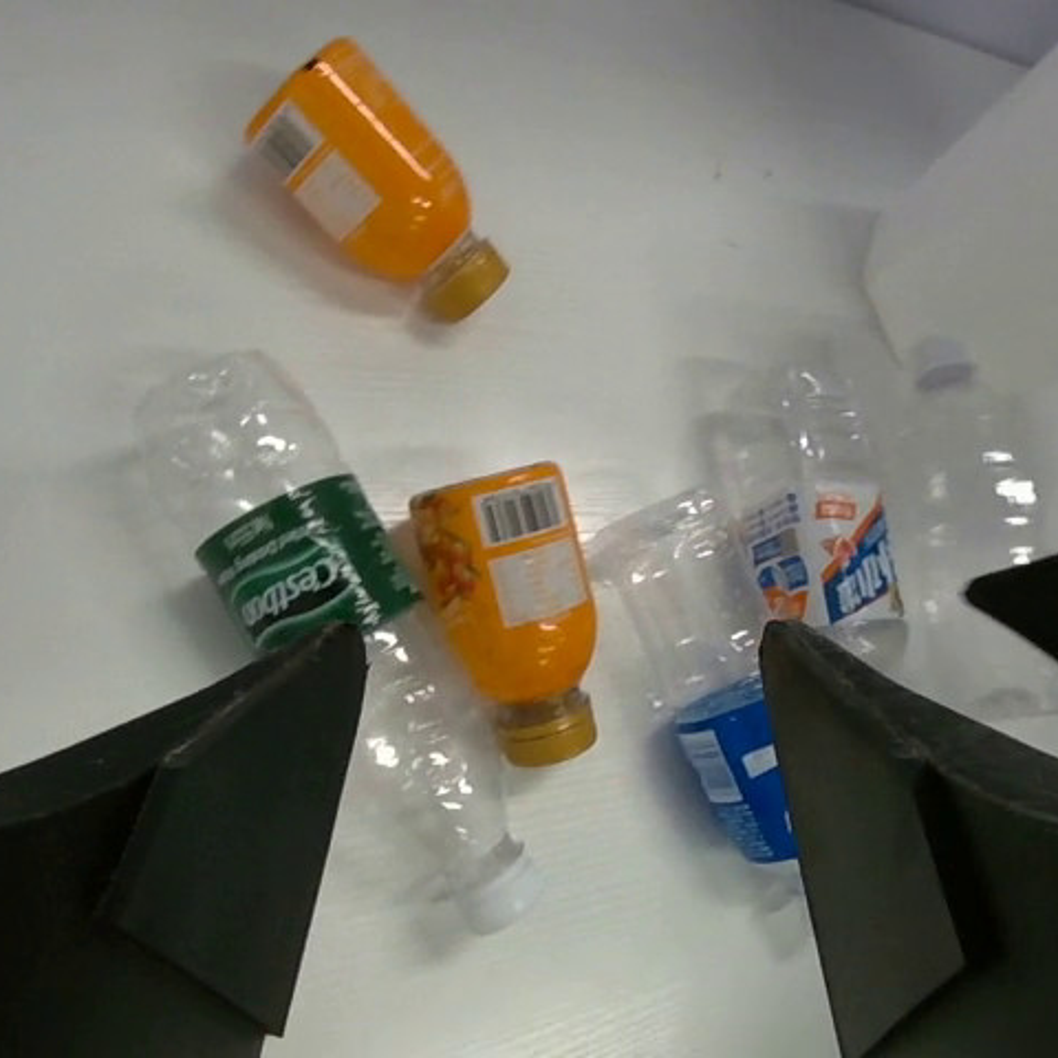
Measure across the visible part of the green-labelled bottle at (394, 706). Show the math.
Physical size ~ 22.3 cm
Edges: (184, 371), (522, 911)
Apparent size = sqrt((522 - 184)**2 + (911 - 371)**2) = 637 px
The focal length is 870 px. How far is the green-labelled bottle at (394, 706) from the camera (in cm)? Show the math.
Depth = focal length * physical size / apparent size = 870 * 22.3 / 637 = 30.5 cm
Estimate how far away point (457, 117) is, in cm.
45.2
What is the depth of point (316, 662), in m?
0.128
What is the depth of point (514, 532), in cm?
31.6
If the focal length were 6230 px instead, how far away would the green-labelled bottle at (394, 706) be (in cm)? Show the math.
Depth = focal length * physical size / apparent size = 6230 * 22.3 / 637 = 218.1 cm
